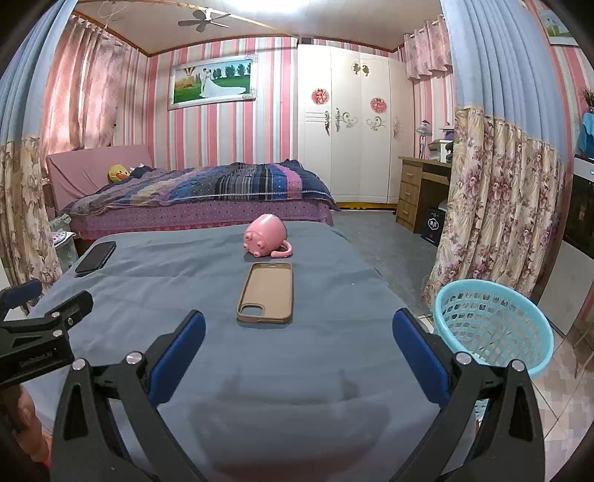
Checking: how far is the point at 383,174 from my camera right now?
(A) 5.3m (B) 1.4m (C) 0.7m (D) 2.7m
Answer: D
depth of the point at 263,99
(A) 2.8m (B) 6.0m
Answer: A
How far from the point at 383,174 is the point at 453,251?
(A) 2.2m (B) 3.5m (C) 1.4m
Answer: A
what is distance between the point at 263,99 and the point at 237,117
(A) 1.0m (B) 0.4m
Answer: B
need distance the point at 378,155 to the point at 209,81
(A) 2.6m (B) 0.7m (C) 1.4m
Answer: A
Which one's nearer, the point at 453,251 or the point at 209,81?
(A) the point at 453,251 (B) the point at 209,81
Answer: A
